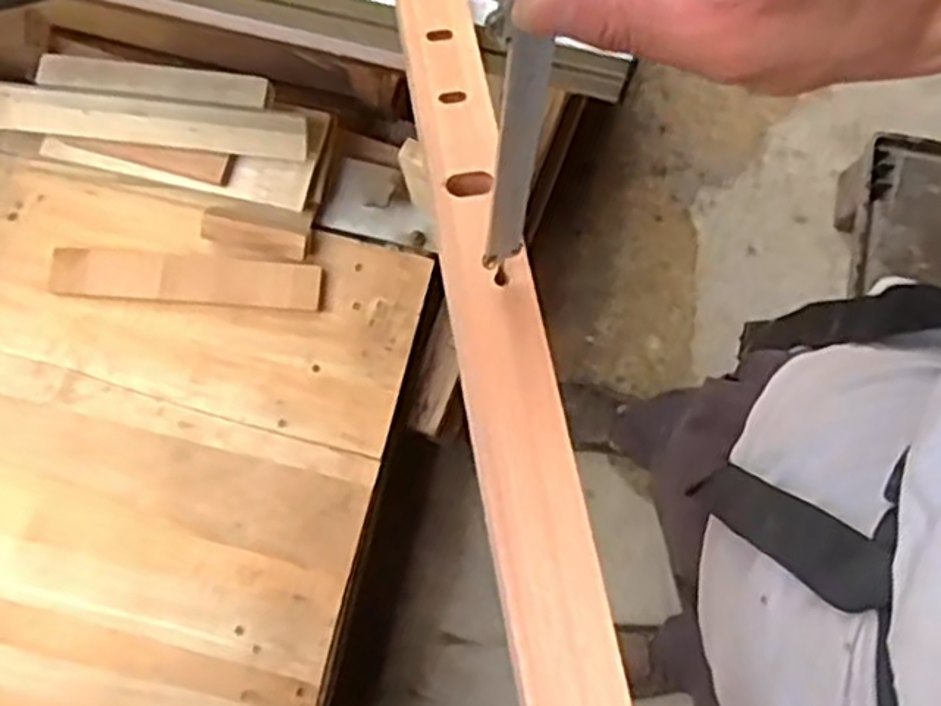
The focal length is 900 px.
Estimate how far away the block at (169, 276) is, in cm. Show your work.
Edges: (50, 271), (323, 288)
Actual size ≈ 36.5 cm
Size in pixels = sqrt((323 - 50)^2 + (288 - 271)^2) = 274 px
Depth = focal length * actual size / size in pixels = 900 * 36.5 / 274 = 119.9 cm
